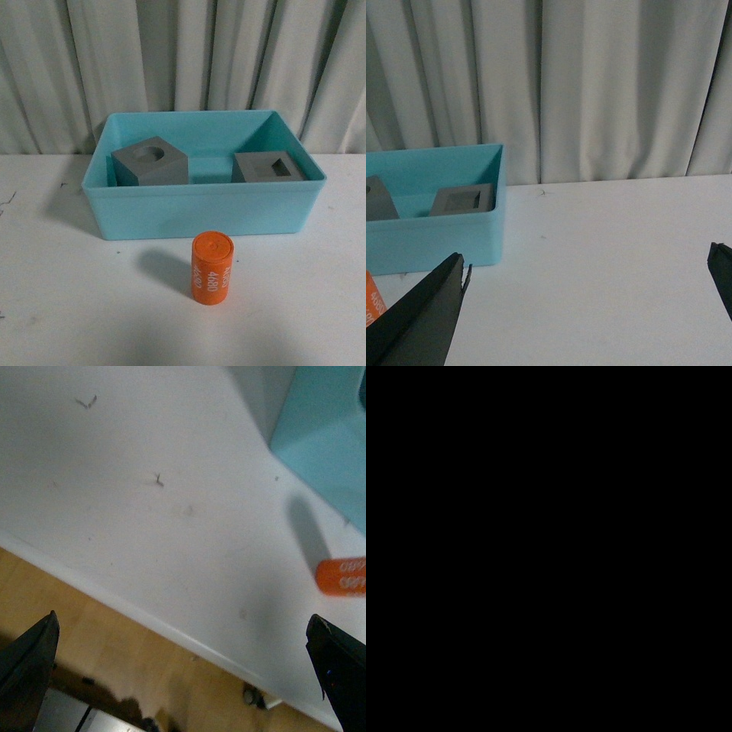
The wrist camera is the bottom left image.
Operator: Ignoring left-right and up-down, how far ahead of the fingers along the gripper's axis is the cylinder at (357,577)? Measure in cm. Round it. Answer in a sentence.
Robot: Projected onto the approach axis, the distance from the fingertips to the cylinder at (357,577) comes to 18 cm.
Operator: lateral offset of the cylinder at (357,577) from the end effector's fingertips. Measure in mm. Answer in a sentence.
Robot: The horizontal offset in the image from the tool tip to the cylinder at (357,577) is 208 mm to the right.
